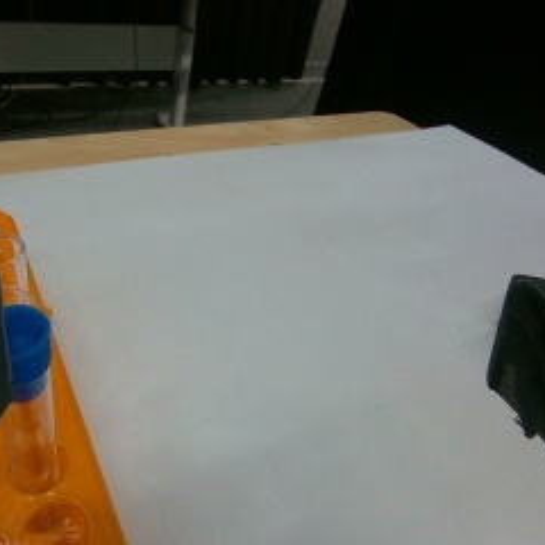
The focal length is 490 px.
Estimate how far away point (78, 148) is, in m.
0.463
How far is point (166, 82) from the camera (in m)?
2.305
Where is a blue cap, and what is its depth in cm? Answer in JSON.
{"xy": [26, 321], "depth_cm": 11.2}
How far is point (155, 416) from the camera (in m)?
0.231
